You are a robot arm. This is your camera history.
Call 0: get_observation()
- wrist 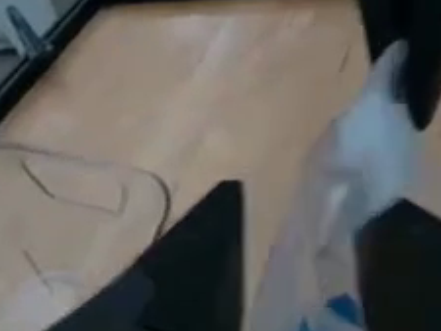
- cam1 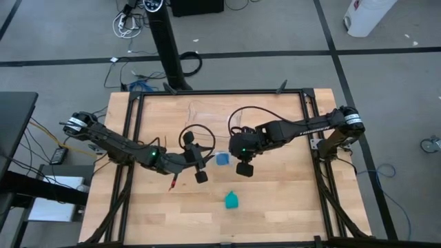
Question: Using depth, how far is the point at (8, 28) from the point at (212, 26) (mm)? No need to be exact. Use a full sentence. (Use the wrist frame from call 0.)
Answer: The point at (212, 26) lies at a distance from the point at (8, 28) of about 2035 millimeters.

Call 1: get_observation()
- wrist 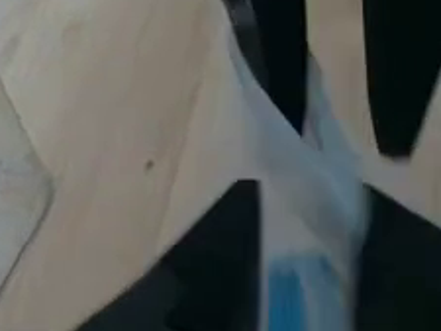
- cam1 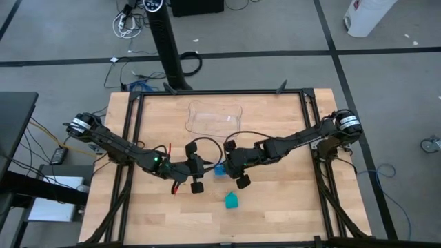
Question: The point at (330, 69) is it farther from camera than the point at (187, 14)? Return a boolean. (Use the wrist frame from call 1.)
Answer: false

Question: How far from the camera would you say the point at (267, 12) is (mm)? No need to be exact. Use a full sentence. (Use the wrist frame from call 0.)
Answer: The distance from the camera to the point at (267, 12) is 597 millimeters.

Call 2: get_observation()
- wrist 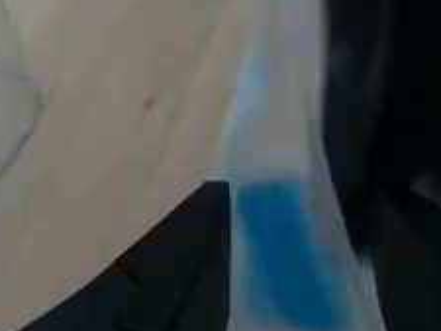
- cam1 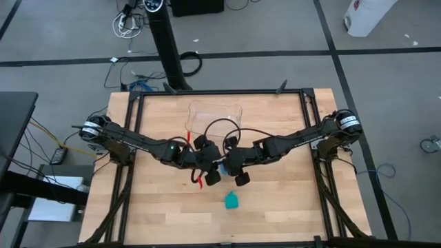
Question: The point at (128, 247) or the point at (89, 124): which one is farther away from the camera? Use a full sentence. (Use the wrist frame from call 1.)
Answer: Between the point at (128, 247) and the point at (89, 124), the greater distance from the camera belongs to the point at (89, 124).

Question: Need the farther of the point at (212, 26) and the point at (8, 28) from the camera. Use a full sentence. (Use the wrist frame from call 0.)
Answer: As for the point at (212, 26) and the point at (8, 28), the farther away is the point at (8, 28).

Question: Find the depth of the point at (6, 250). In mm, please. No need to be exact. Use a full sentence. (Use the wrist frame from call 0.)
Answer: The point at (6, 250) is at a depth of 457 millimeters.

